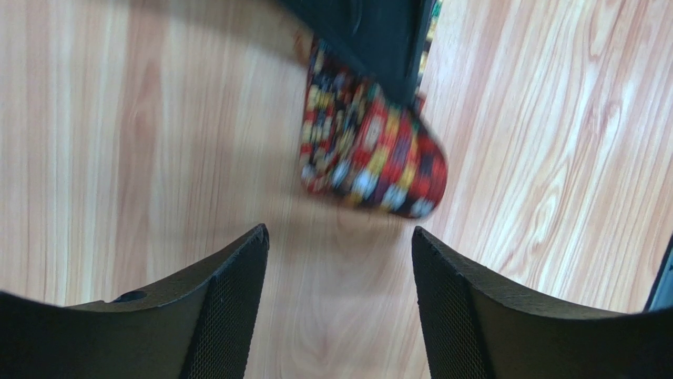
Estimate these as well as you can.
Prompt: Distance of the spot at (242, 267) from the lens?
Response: 110 millimeters.

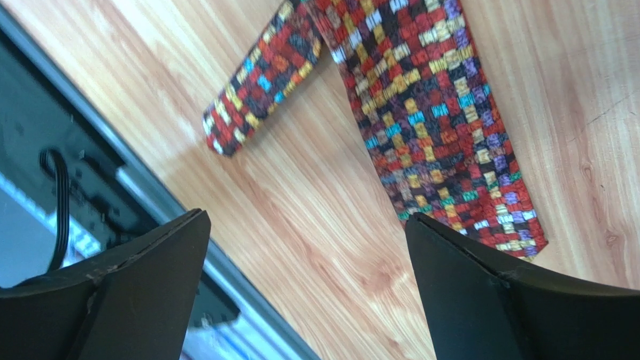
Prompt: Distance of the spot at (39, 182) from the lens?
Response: 285 millimeters.

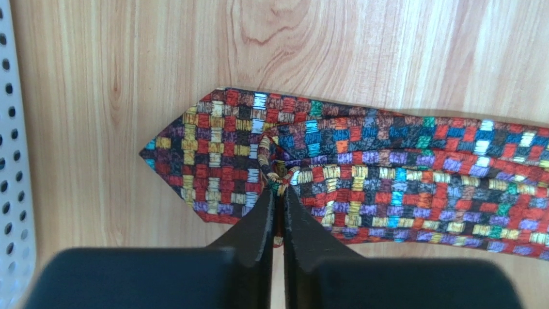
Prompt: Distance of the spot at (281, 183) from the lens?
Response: 144 millimeters.

